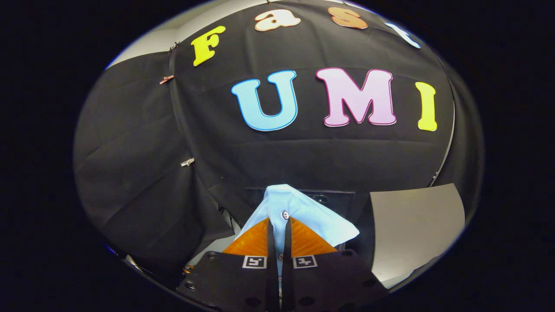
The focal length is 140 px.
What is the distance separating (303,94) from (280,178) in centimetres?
53.8

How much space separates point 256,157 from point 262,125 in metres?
0.213

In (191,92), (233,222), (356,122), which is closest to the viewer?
(356,122)

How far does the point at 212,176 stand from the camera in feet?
3.159

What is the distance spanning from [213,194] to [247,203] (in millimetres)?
293

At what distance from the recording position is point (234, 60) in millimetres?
503

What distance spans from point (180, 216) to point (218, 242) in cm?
63.2

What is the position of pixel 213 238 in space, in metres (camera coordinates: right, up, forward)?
(-0.684, -0.893, 1.115)

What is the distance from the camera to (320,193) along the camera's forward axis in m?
0.404

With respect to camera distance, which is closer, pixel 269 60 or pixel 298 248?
pixel 298 248

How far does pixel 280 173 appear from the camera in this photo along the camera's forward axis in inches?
31.86

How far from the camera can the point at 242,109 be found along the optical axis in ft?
2.123

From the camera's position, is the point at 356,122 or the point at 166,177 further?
the point at 166,177

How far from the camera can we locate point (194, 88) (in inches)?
24.26

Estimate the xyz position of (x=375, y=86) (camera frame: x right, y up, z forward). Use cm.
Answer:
(40.8, 37.7, 42.4)

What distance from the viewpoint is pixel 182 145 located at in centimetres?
75.9

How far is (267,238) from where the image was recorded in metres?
0.096

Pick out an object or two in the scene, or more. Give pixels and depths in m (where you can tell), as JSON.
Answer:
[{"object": "pale blue shirt", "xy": [303, 208]}, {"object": "flat grey board", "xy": [412, 229]}, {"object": "dark rectangular panel", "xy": [334, 199], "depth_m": 0.392}]
